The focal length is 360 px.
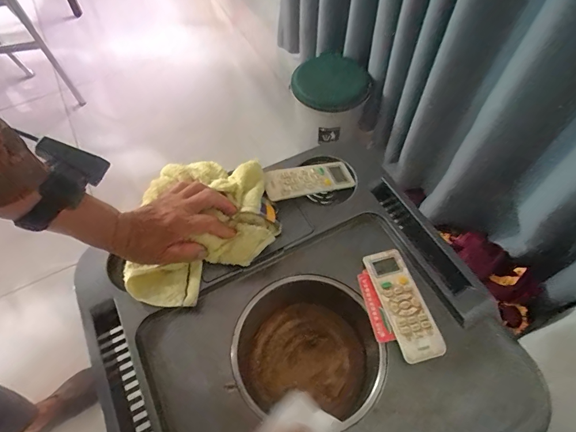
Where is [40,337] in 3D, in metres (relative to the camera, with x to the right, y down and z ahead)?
(-1.138, 0.561, 1.650)

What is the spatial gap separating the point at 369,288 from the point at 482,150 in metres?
0.47

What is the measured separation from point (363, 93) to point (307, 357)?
40.13 inches

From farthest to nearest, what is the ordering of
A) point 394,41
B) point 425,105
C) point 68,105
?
point 68,105, point 394,41, point 425,105

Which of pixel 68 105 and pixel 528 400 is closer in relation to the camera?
pixel 528 400

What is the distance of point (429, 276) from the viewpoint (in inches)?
17.64

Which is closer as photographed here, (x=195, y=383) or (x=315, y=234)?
(x=195, y=383)

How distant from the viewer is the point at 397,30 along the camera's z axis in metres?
0.98

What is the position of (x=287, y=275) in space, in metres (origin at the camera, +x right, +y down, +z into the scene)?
(0.000, 0.078, 0.469)

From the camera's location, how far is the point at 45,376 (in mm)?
1625

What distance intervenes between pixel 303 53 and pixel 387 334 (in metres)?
1.26

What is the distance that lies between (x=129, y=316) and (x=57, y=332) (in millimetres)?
1578

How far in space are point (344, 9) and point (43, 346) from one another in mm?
1861

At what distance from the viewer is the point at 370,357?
471 mm

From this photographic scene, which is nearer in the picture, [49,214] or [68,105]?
[49,214]

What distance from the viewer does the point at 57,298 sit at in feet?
5.53

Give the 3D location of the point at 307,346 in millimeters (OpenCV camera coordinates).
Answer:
(27, 180, 497)

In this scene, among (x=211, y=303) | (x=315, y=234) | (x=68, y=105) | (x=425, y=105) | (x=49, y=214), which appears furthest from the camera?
(x=68, y=105)

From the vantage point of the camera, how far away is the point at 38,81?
1.51m

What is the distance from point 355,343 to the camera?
485 mm

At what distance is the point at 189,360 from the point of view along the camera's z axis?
41.0 cm

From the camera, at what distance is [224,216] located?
0.46 m

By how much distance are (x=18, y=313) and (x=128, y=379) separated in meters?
1.61
